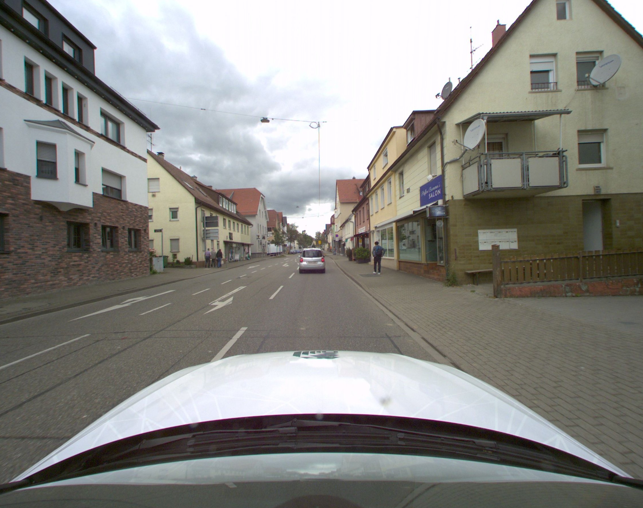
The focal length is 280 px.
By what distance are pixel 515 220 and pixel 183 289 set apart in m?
13.0

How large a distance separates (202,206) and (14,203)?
16960mm

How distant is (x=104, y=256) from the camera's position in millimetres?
12970

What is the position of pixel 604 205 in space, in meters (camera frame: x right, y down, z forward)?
(9.97, -1.71, 10.09)

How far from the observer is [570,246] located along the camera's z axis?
9848mm

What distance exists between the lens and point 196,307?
284 inches

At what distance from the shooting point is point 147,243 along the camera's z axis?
16.5 m

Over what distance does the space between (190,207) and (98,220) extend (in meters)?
11.6

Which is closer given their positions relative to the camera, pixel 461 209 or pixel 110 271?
pixel 461 209

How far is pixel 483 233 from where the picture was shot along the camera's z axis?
9792 millimetres

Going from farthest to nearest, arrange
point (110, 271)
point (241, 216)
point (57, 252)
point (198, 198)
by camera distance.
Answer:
1. point (241, 216)
2. point (198, 198)
3. point (110, 271)
4. point (57, 252)

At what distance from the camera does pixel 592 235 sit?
10.8 meters

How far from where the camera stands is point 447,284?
985cm

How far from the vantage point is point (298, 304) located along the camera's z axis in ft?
24.7

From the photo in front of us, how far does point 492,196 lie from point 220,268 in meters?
21.2

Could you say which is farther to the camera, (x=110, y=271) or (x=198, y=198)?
(x=198, y=198)

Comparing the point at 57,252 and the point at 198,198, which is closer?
the point at 57,252

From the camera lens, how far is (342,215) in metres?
52.4

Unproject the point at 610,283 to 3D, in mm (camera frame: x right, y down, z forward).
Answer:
(7623, 756, 7637)

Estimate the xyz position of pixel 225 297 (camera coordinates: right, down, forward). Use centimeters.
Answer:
(-314, 137, 890)

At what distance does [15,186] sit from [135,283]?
228 inches

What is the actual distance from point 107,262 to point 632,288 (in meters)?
19.5

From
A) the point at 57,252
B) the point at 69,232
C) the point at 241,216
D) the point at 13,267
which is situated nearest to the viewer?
the point at 13,267
